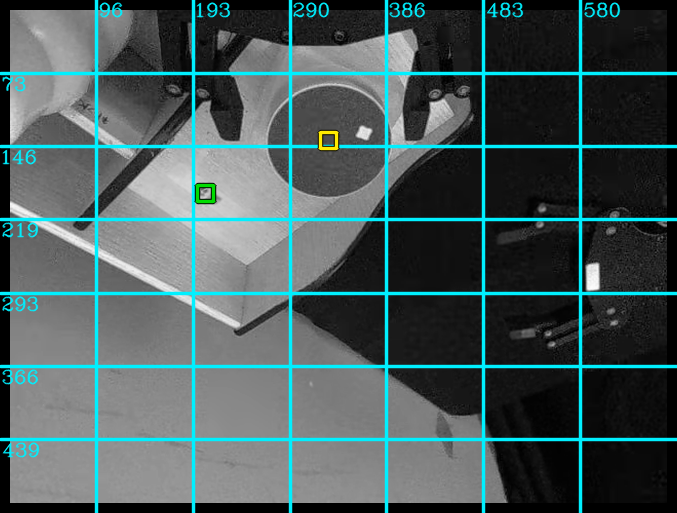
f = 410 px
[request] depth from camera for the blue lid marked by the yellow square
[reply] I'd say 0.167 metres.
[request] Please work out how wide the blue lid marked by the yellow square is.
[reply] Roughly 0.051 metres.
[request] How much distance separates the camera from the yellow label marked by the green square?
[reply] I'd estimate 0.246 metres.
